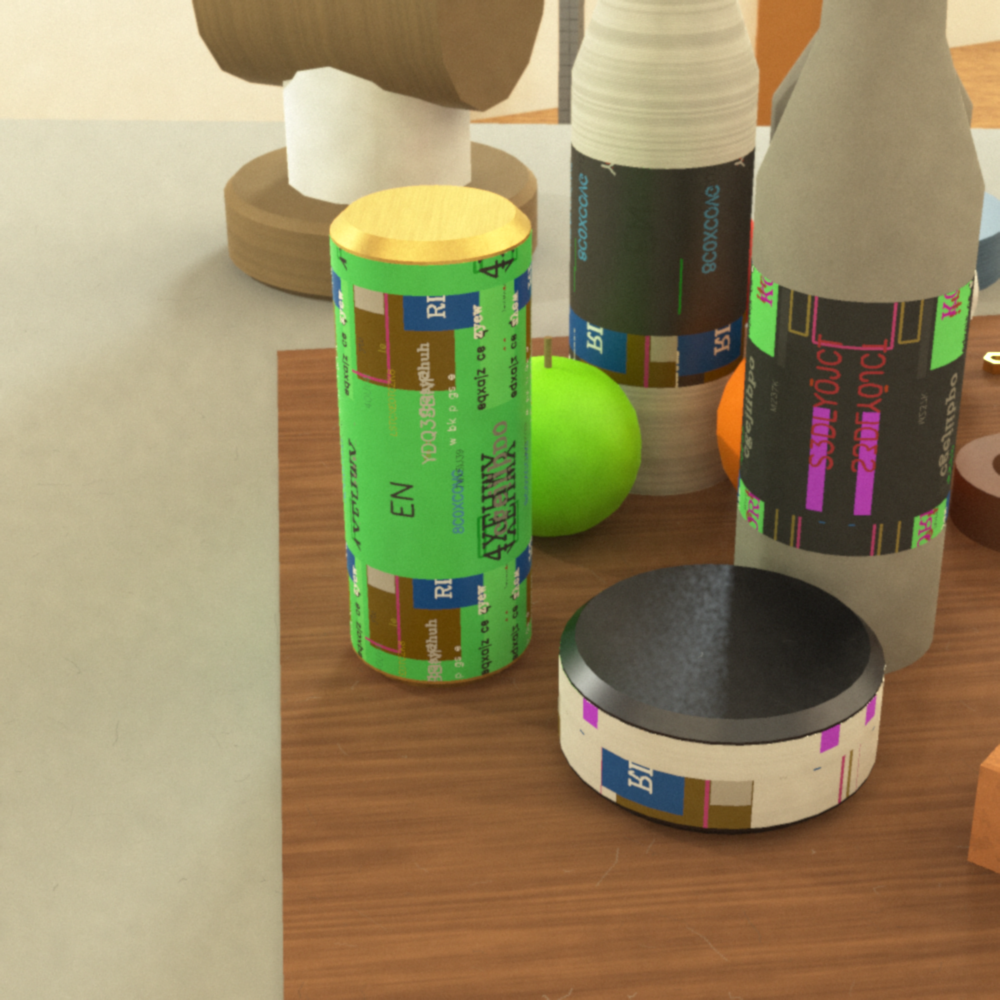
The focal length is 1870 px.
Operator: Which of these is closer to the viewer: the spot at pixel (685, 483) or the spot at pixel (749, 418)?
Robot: Pretty sure it's the spot at pixel (749, 418).
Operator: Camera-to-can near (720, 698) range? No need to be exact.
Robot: Somewhere near 46 cm.
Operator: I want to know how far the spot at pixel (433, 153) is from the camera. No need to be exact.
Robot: 80 cm, roughly.
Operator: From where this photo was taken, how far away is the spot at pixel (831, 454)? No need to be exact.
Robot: It's roughly 50 cm from the lens.
